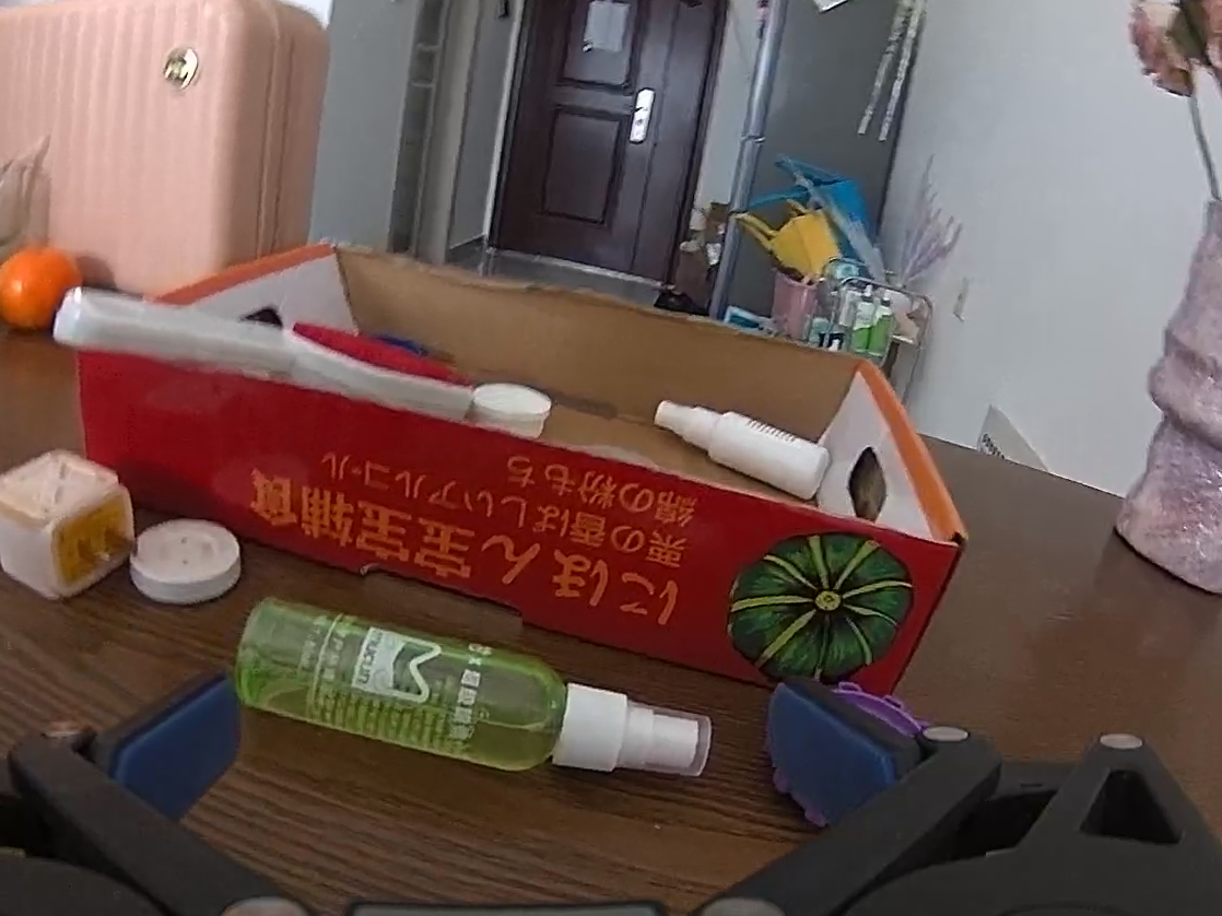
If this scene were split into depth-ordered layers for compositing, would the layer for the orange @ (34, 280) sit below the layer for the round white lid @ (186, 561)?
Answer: yes
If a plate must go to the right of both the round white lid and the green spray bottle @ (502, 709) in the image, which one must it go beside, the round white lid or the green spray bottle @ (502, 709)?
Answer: the green spray bottle
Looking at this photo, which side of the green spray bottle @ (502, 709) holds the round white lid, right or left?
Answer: left
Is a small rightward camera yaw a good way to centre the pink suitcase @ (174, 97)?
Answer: no
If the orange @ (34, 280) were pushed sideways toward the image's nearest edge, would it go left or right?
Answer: left
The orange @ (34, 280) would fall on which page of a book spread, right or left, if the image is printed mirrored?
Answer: right
